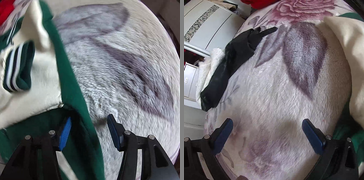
Operator: Could you work out the distance between the floral blanket at <273, 90> and the black garment at <233, 61>?
Robot: About 210 mm.
Operator: Could you work out the distance between the spot at <286, 32> and the spot at <323, 110>?
Robot: About 211 mm.
Operator: Could you work out the distance between the spot at <281, 29> and the spot at <246, 47>?
Robot: About 128 mm.
Operator: Could you work out the distance between the spot at <300, 93> and the spot at <327, 120>?
Robot: About 63 mm.
